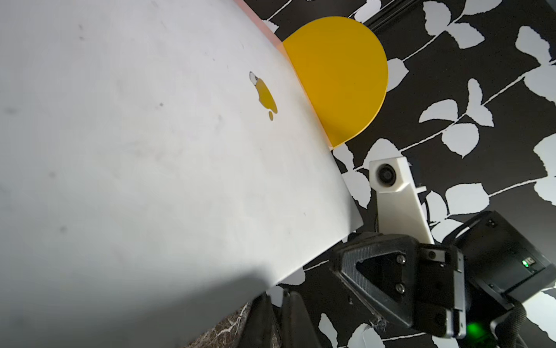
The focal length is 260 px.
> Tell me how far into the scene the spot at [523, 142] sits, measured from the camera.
60.4 cm.
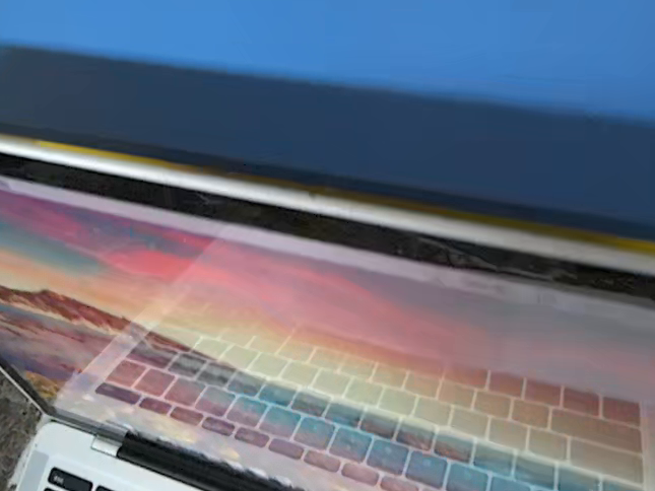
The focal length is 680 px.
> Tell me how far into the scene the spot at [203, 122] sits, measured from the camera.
23.2 cm.
